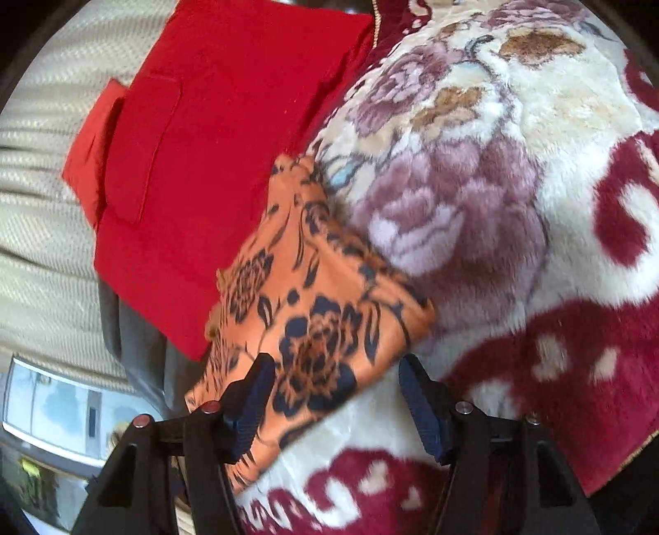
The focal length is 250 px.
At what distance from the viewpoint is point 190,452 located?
0.054 meters

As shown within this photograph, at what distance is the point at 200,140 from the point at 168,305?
426 millimetres

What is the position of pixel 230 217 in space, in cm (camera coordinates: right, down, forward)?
(-20.9, -14.4, 47.6)

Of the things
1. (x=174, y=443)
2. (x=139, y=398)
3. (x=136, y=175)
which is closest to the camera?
(x=174, y=443)

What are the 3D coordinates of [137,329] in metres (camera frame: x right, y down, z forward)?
(-0.711, 0.153, 0.723)

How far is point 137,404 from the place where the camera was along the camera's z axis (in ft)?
3.416

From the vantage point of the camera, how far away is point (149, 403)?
1054mm

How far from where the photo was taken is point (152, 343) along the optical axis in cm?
74.4

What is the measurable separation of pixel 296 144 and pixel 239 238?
22.0cm

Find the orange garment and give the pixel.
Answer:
[313,325]

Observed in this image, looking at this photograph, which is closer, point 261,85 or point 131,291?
point 261,85

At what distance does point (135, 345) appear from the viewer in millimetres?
764

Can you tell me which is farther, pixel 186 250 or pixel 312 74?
pixel 186 250

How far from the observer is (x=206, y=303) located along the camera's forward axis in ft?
1.856

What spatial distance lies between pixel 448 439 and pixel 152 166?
2.184 feet

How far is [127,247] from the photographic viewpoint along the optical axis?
523 millimetres

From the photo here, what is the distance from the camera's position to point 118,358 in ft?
2.661

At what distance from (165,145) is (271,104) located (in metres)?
0.260
